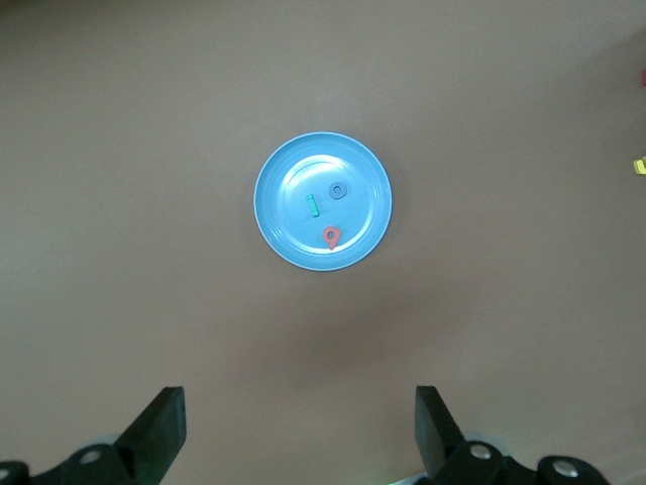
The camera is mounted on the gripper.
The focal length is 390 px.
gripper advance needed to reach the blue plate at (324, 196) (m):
0.42
